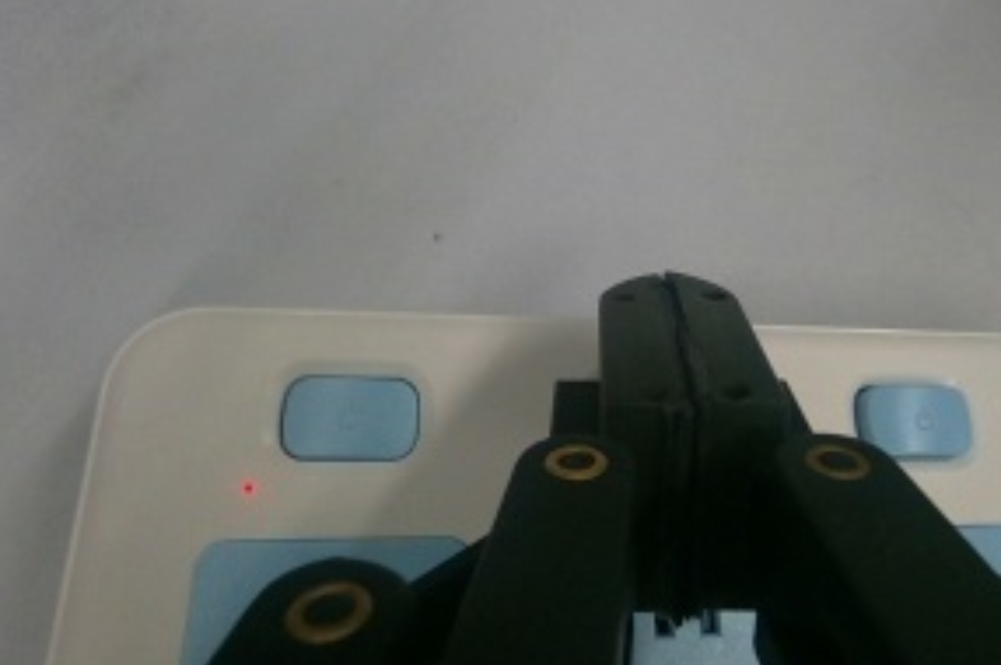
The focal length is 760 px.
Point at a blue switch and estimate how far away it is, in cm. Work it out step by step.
Pixel: (915, 421)
Opposite edges: (913, 386), (913, 456)
Size in pixels = 456 - 386 = 70 px
True size ≈ 1.1 cm
Depth = focal length · true size / size in pixels = 760 · 1.1 / 70 = 11.9 cm
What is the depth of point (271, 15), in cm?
15.8
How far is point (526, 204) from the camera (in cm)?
15.4
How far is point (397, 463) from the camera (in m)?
0.104
